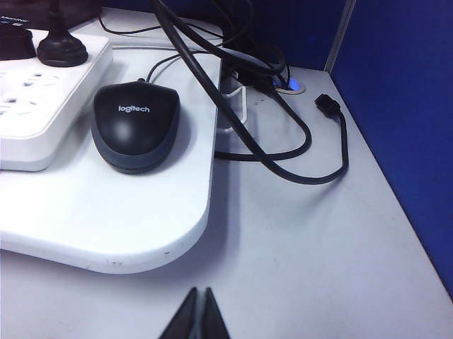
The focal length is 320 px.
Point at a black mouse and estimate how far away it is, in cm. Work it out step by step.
Location: (134, 126)
Edge pixels: (91, 126), (178, 126)
Size in pixels = 178 − 91 = 87 px
Real size ≈ 5.7 cm
Distance from the camera = focal length × real size / size in pixels = 320 × 5.7 / 87 = 21.0 cm
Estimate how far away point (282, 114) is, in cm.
44.7
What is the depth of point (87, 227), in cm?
17.8
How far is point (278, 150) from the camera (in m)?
0.38
